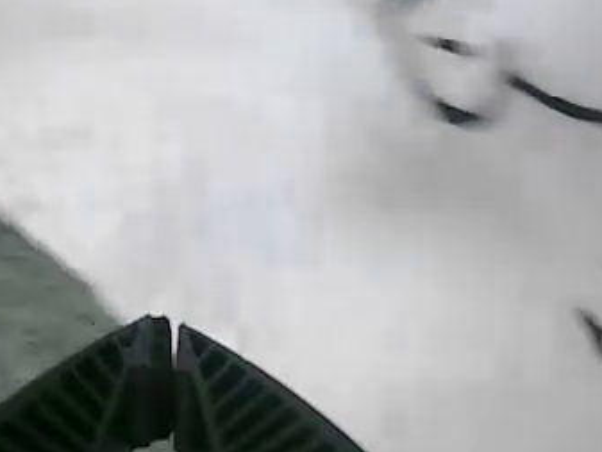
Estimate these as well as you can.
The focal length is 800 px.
| viewer distance to pixel (590, 352) (cm) | 20.5 |
| more remote of pixel (359, 417) and pixel (100, 125) | pixel (359, 417) |
| pixel (263, 256) z distance from camera (cm) | 18.8 |
| camera range to pixel (25, 102) (cm) | 16.7 |
